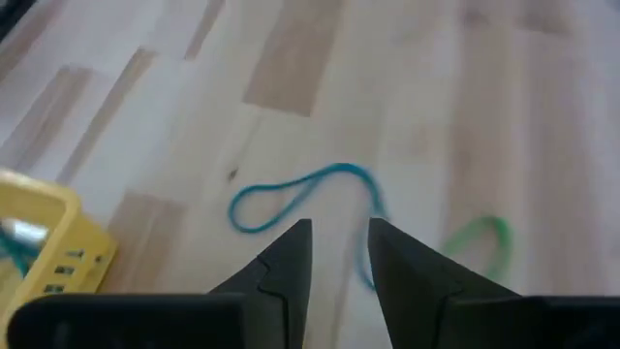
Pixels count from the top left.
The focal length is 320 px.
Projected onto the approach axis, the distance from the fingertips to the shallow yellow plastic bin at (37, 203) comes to 2.0 cm.
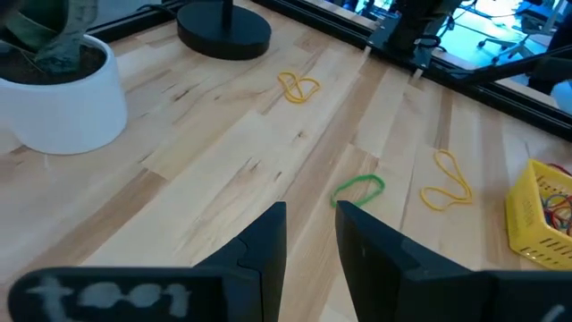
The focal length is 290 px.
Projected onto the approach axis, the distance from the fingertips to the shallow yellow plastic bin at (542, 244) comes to 14.7 cm.
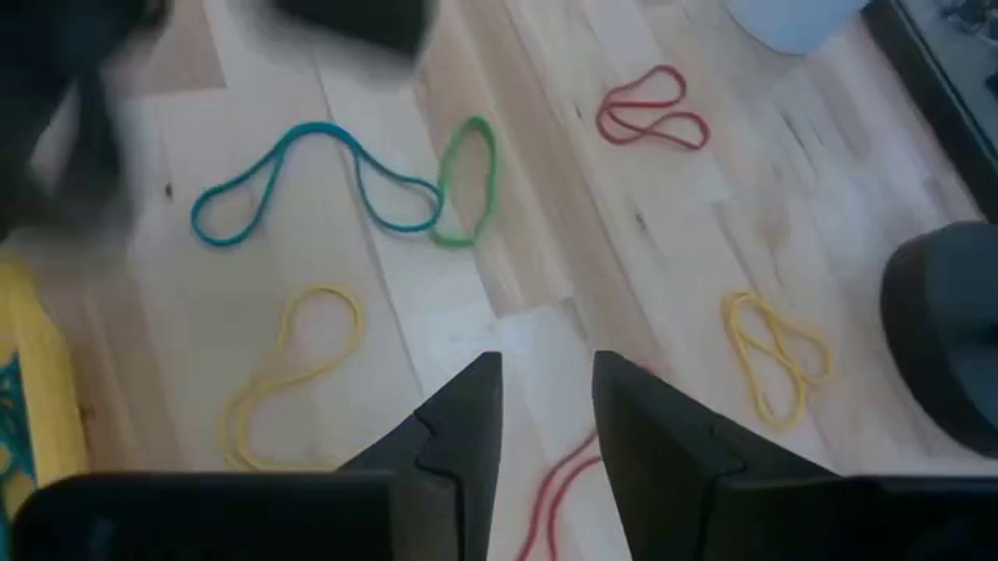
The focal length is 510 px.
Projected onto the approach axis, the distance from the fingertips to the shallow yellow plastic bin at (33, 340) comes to 2.9 cm.
